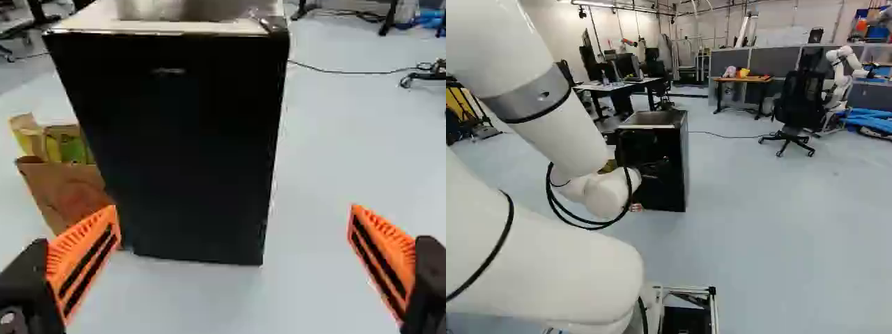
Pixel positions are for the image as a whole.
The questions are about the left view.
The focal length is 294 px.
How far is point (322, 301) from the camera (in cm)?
90.8
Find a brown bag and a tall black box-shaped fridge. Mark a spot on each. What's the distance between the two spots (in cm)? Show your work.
Brown bag: pixel (61, 195), depth ≈ 100.6 cm
Tall black box-shaped fridge: pixel (176, 137), depth ≈ 65.6 cm
Gap across the image ≈ 49.6 cm
Depth gap = 100.6 − 65.6 = 35.0 cm
Total distance = √(gap across the image² + depth gap²) = √(49.6² + 35.0²) = 60.7 cm
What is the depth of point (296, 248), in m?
1.046
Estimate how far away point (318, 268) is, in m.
0.990
